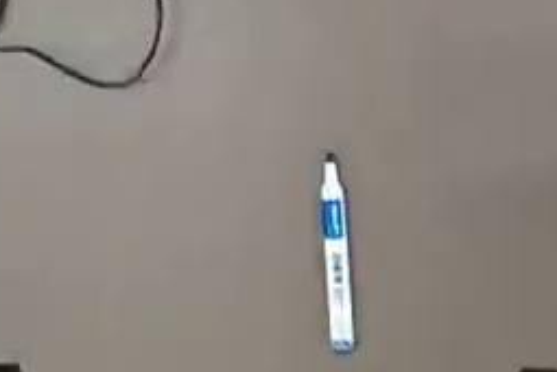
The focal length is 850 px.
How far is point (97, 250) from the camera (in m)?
0.60
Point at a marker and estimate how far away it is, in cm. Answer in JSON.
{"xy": [337, 257], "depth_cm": 58.2}
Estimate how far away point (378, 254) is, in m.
0.59
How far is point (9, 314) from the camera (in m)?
0.61
